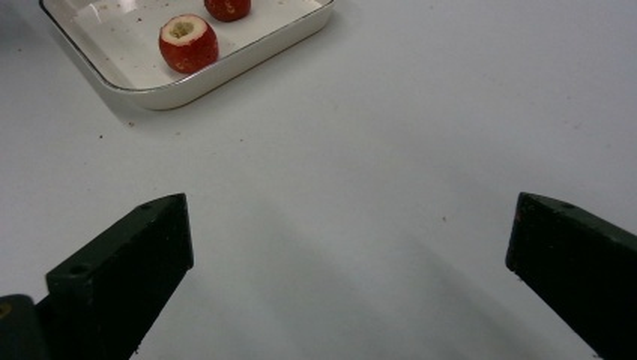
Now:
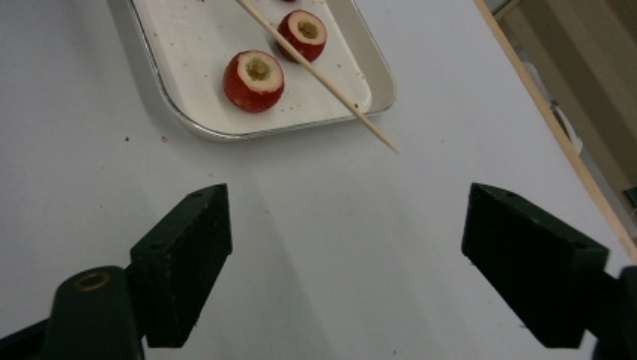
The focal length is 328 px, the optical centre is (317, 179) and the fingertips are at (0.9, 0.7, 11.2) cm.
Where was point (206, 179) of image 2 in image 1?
[180, 150]
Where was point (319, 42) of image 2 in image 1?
out of view
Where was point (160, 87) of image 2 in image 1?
[96, 75]
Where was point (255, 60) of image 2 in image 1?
[177, 24]
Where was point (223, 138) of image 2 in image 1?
[168, 93]
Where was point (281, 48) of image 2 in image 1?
[211, 13]
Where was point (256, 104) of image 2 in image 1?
[192, 57]
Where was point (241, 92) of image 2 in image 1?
[173, 53]
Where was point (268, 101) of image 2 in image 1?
[203, 50]
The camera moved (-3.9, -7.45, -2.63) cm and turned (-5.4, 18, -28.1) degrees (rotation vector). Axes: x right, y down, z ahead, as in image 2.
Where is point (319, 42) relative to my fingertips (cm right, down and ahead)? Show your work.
In image 1: out of view, so can't triangulate
Estimated depth ~ 19.5 cm
Right of the camera = (x - centre x) * depth / focal length = (319 - 317) * 19.5 / 328 = 0.1 cm
Down from the camera = (y - centre y) * depth / focal length = (42 - 179) * 19.5 / 328 = -8.1 cm
From the fingertips = (right, down, depth) - fingertips = (0.1, -8.1, 19.5) - (0.9, 0.7, 11.2) = (-0.8, -8.8, 8.3) cm
Would the fingertips close on that exact spot? no
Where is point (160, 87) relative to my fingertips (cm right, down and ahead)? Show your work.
In image 1: (96, 75)
Lens distortion: small
Without the rotation = (96, 75) rotated by (5.4, -18, 28.1) degrees = (8, -156)
Parallax in y = -156 - 87 = -243 px
Pixels from centre = -156 - 179 = -335 px
Depth = (focal length * move down - pixels from centre * move ahead) / parallax = (328 * (-7.45) - (-335) * (-2.63)) / (-243) = (-2443.6 - 881.05) / (-243) = -3324.65 / (-243) = 13.7 cm
Right of the camera ~ -6.7 cm
Down from the camera ~ -3.9 cm
From the fingertips = (right, down, depth) - fingertips = (-6.7, -3.9, 13.7) - (0.9, 0.7, 11.2) = (-7.6, -4.6, 2.5) cm
Would the fingertips close on that exact spot? no
